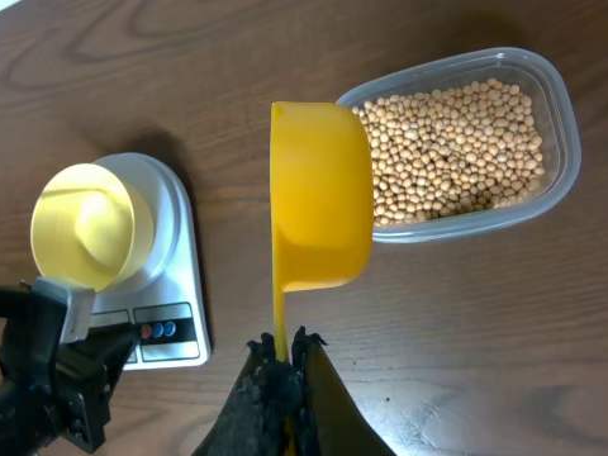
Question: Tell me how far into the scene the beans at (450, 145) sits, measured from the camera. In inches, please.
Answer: 12.1 inches.

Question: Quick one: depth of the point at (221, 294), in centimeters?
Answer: 39.9 centimeters.

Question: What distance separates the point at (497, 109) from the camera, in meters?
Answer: 0.303 meters.

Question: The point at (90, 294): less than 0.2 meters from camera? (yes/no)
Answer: No.

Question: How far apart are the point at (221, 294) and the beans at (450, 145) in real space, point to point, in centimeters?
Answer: 24.4 centimeters.

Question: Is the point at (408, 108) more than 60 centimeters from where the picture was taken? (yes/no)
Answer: No.

